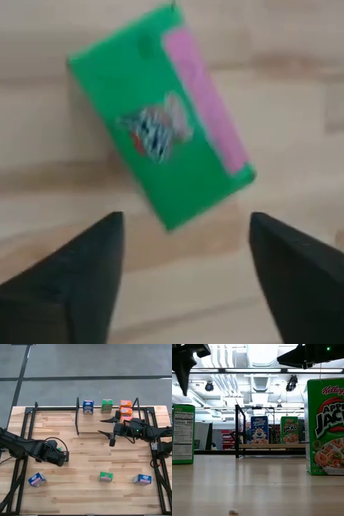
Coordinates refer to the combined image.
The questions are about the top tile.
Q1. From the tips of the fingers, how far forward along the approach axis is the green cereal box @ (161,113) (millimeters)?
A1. 16 mm

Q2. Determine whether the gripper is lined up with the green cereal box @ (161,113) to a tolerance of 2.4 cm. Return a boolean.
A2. False

